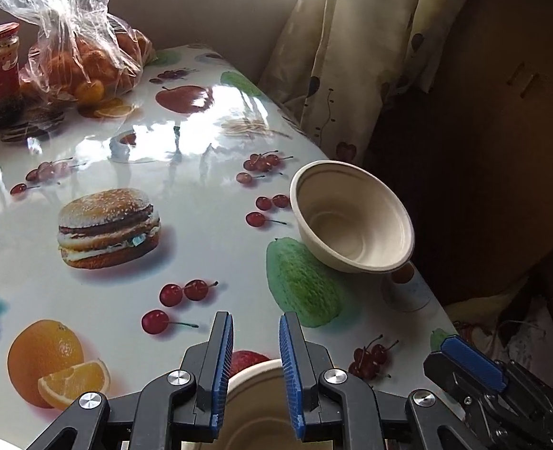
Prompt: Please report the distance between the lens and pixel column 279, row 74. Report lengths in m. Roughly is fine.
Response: about 0.67 m

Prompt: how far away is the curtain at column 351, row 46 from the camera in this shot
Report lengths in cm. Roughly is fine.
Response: about 45 cm

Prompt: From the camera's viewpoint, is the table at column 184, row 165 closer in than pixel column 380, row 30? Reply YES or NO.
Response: YES

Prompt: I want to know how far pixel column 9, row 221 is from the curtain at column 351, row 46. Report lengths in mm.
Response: about 561 mm

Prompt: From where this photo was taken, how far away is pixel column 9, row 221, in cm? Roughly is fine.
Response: about 18 cm

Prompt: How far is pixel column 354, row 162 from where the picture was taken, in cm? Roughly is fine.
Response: about 58 cm

